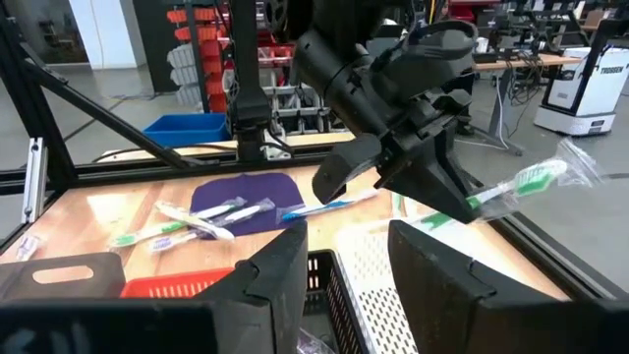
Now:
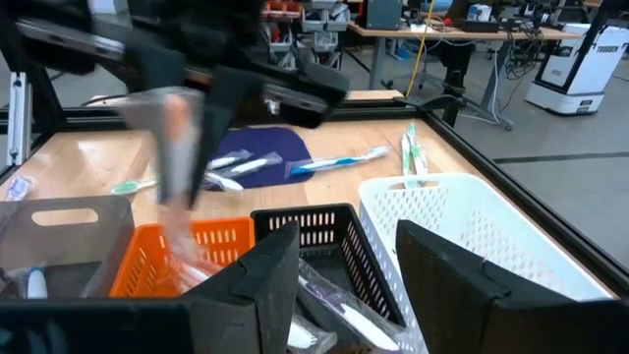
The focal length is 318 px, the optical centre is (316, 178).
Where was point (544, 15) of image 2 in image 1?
[541, 42]
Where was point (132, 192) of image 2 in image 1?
[131, 244]
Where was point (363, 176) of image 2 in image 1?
[352, 218]
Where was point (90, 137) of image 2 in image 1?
[99, 191]
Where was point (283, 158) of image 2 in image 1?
[275, 204]
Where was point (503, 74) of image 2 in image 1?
[507, 100]
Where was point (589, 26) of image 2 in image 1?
[589, 49]
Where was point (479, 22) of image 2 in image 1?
[477, 53]
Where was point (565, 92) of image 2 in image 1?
[574, 114]
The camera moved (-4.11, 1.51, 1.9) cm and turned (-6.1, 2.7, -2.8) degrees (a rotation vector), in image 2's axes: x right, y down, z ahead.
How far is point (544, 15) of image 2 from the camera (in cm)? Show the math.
Same point in image 1: (541, 42)
Lens distortion: small
Without the rotation = (541, 42) rotated by (6.1, -2.7, 2.8) degrees = (537, 17)
Shift in x = 537 - 544 = -7 px, too small to triangulate
Depth by eye ≈ 240.2 cm
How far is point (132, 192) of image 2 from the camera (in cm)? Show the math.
Same point in image 1: (131, 244)
Lens distortion: small
Without the rotation = (131, 244) rotated by (6.1, -2.7, 2.8) degrees = (111, 201)
Shift in x = 111 - 132 = -21 px
Pixels from centre = 111 - 316 = -205 px
Depth = (focal length · move right - pixels from centre · move ahead) / shift = (318 · (-4.11) - (-205) · 1.9) / (-21) = (-1306.98 - (-389.5)) / (-21) = -917.48 / (-21) = 43.7 cm
